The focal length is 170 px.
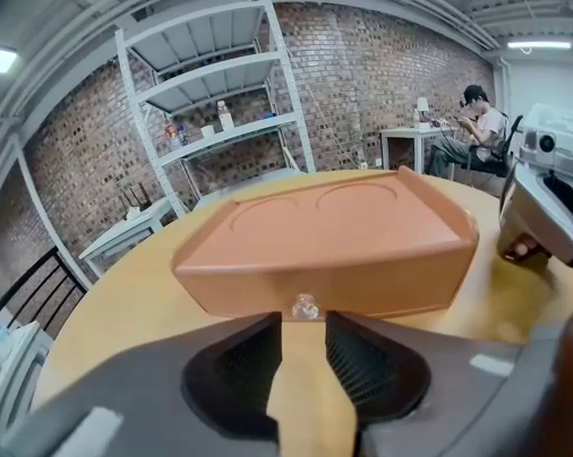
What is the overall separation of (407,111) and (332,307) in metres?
2.711

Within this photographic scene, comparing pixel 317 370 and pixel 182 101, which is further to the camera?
pixel 182 101

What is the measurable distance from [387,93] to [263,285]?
2.533m

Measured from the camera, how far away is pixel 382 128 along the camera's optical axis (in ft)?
5.666

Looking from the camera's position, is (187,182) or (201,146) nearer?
(201,146)

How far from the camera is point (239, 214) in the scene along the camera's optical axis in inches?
8.16

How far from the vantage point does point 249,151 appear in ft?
5.282

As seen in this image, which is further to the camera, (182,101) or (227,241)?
(182,101)

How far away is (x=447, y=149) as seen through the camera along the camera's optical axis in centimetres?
117.4

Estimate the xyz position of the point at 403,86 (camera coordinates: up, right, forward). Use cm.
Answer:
(185.1, 146.7, 152.0)

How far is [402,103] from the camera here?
161.8 centimetres

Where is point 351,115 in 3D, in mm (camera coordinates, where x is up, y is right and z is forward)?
(1265, 706, 1620)

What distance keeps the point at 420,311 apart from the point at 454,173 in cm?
230.9

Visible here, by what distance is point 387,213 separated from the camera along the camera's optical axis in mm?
120

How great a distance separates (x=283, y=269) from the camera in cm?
10.8

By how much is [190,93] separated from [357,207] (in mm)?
1542

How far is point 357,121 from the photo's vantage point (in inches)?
65.25

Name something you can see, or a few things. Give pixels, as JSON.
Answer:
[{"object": "small clear knob", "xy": [305, 308]}]
